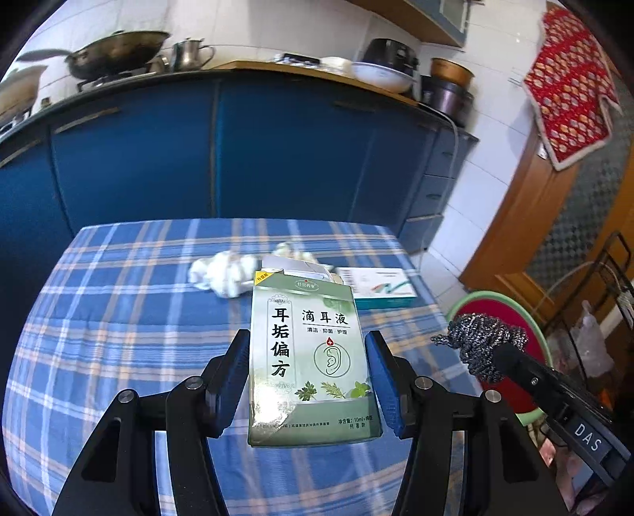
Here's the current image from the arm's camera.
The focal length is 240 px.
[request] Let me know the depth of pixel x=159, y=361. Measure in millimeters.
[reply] 181 millimeters.
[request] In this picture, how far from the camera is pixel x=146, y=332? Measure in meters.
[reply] 0.198 meters.
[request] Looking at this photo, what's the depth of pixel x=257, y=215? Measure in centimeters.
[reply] 64.9 centimeters.
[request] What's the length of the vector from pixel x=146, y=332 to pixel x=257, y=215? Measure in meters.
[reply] 0.499 meters.
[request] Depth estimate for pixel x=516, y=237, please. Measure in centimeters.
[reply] 87.9 centimeters.
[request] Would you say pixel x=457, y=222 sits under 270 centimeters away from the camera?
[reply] Yep.
